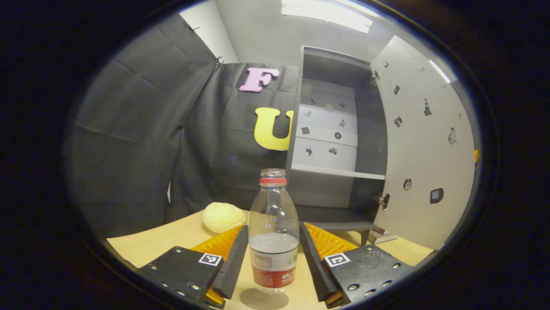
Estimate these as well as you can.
closest between the cabinet at [335, 128] and the spot at pixel [354, 219]: the spot at pixel [354, 219]
depth to the spot at pixel [335, 92]: 72.8 cm
the spot at pixel [279, 154] or the spot at pixel [355, 193] in front: the spot at pixel [355, 193]
d(the cabinet at [335, 128], the spot at pixel [208, 152]): 79.8 cm
camera range to the spot at pixel [191, 143]: 83.3 cm
the spot at pixel [208, 152] range from camera: 83.9 cm
lens-to-spot at pixel [245, 209] distance: 78.7 cm
